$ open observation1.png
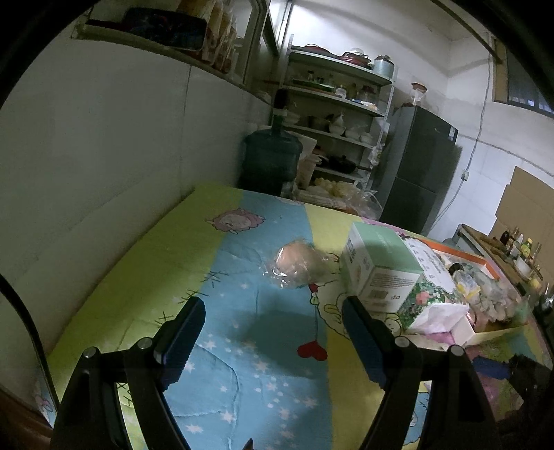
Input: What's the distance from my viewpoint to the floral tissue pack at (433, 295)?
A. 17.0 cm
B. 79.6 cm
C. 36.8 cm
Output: A
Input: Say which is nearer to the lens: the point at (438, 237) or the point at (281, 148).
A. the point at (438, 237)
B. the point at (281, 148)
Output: B
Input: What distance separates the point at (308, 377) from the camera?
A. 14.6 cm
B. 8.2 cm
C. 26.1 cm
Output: A
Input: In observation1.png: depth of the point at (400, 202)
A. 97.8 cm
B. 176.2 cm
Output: B
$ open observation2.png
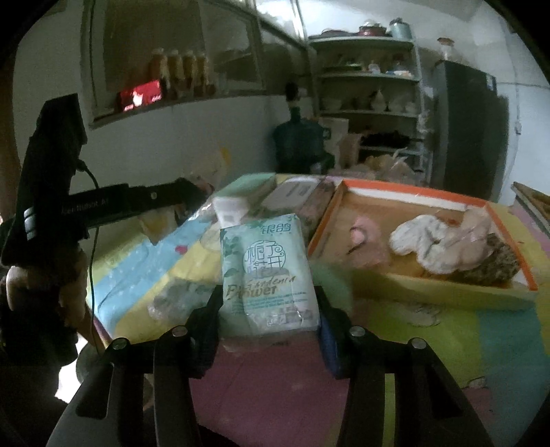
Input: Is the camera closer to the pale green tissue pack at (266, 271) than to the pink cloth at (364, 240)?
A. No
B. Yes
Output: B
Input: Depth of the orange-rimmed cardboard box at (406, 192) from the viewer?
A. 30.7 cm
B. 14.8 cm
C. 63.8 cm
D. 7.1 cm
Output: A
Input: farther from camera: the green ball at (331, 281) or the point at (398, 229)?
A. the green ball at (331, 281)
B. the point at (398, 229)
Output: B
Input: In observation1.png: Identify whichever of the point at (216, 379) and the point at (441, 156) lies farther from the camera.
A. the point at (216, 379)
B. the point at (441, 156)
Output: B
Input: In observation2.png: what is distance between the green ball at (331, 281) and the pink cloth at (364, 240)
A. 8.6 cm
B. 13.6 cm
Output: A
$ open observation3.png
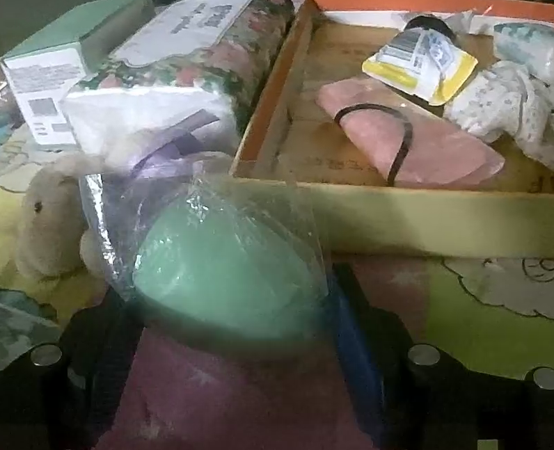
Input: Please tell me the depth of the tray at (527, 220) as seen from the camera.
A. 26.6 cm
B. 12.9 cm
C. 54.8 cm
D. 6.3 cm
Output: B
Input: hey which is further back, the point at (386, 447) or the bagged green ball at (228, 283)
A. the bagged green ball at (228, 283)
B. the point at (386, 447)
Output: A
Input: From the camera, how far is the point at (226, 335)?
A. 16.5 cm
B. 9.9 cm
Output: B
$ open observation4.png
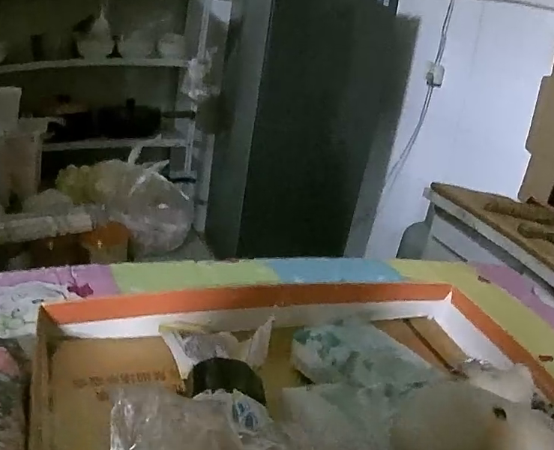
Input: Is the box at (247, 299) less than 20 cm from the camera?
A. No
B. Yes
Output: A
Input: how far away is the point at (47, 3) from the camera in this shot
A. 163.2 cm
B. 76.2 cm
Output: A
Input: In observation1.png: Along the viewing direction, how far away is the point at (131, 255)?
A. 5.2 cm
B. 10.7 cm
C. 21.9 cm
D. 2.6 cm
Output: C
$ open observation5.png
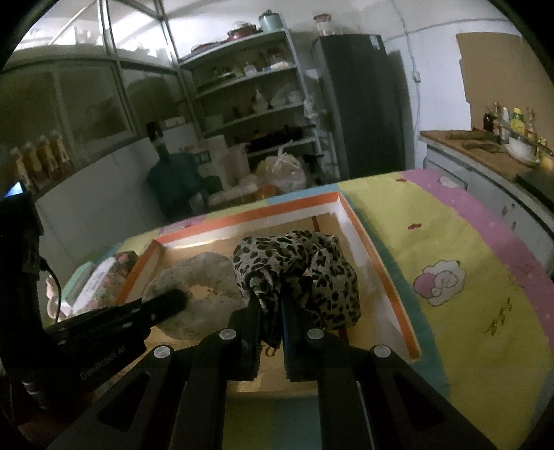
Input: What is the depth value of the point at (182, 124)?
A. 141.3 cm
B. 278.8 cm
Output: A
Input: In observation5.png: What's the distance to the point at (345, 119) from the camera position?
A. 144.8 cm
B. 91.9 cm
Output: A
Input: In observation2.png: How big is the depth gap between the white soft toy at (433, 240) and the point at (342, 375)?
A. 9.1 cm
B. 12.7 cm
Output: B
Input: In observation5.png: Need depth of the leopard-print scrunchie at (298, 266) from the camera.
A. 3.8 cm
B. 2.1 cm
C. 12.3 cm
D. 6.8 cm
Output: C
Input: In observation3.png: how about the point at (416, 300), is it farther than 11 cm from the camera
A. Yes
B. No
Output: A
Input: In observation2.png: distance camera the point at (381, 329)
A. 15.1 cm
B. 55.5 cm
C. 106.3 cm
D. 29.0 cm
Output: A
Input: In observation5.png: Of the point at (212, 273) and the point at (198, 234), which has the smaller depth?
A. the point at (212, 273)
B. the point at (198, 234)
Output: A
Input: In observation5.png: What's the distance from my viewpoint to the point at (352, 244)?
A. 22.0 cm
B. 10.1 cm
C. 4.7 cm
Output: A
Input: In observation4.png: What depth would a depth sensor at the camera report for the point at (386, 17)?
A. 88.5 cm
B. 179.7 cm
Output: B
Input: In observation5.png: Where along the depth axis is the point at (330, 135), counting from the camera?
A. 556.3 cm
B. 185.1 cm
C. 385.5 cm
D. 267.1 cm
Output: B
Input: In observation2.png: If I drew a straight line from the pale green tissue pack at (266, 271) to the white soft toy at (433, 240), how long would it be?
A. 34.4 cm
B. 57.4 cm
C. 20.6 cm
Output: C
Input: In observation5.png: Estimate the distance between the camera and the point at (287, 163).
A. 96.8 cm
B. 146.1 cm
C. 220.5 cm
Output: A
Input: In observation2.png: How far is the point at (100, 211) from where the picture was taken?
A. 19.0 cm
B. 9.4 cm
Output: B
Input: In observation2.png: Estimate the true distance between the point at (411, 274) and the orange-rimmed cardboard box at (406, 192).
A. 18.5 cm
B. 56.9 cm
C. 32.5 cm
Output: A
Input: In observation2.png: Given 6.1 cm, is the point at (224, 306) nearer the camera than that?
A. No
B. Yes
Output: A
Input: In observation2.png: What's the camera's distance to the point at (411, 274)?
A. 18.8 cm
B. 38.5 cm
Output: A
